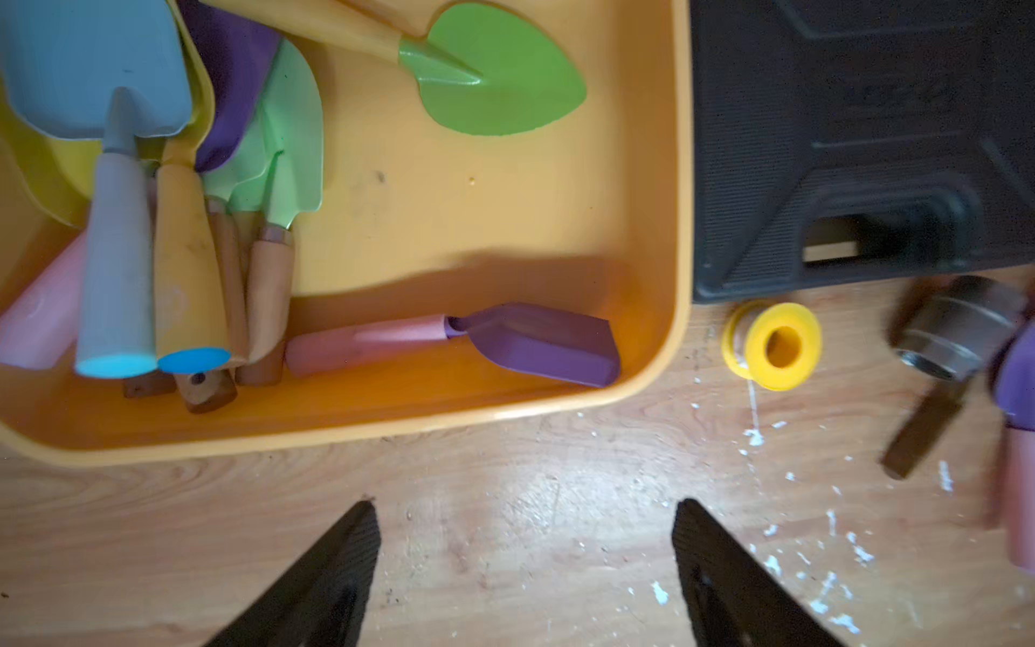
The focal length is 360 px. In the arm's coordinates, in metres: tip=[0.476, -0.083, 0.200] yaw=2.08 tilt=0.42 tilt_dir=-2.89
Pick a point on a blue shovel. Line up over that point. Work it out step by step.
Blue shovel: at (94, 73)
Spot straight below the gripper: (502, 403)
Offset right in the picture ≈ -0.198 m
Offset up in the picture ≈ 0.155 m
Picture right, in the arm's axes = (cos(yaw), sin(yaw)) = (cos(2.08), sin(2.08)) = (-0.487, 0.873)
Picture up, in the arm's axes = (-sin(yaw), cos(yaw)) = (-0.873, -0.487)
Move = offset right * picture right + offset up * picture up = -0.198 * (-0.487, 0.873) + 0.155 * (-0.873, -0.487) = (-0.039, -0.248) m
Target = tip + move = (0.476, -0.083) + (-0.039, -0.248) = (0.437, -0.331) m
Length of the move = sqrt((-0.039)^2 + (-0.248)^2) = 0.251 m
Already lined up (within 0.02 m)? 0.251 >= 0.02, so no
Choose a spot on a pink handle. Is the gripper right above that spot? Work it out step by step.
Pink handle: at (372, 341)
Spot straight below the gripper: (502, 403)
Offset right in the picture ≈ -0.074 m
Offset up in the picture ≈ 0.028 m
Picture right, in the arm's axes = (cos(yaw), sin(yaw)) = (cos(2.08), sin(2.08)) = (-0.487, 0.873)
Picture up, in the arm's axes = (-sin(yaw), cos(yaw)) = (-0.873, -0.487)
Move = offset right * picture right + offset up * picture up = -0.074 * (-0.487, 0.873) + 0.028 * (-0.873, -0.487) = (0.012, -0.078) m
Target = tip + move = (0.476, -0.083) + (0.012, -0.078) = (0.488, -0.161) m
Length of the move = sqrt(0.012^2 + (-0.078)^2) = 0.079 m
Lined up (within 0.02 m)? 0.079 >= 0.02, so no
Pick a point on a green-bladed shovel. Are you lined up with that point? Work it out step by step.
Green-bladed shovel: at (497, 79)
Spot straight below the gripper: (502, 403)
Offset right in the picture ≈ 0.001 m
Offset up in the picture ≈ 0.174 m
Picture right, in the arm's axes = (cos(yaw), sin(yaw)) = (cos(2.08), sin(2.08)) = (-0.487, 0.873)
Picture up, in the arm's axes = (-sin(yaw), cos(yaw)) = (-0.873, -0.487)
Move = offset right * picture right + offset up * picture up = 0.001 * (-0.487, 0.873) + 0.174 * (-0.873, -0.487) = (-0.152, -0.084) m
Target = tip + move = (0.476, -0.083) + (-0.152, -0.084) = (0.324, -0.167) m
Length of the move = sqrt((-0.152)^2 + (-0.084)^2) = 0.174 m
Lined up (within 0.02 m)? 0.174 >= 0.02, so no
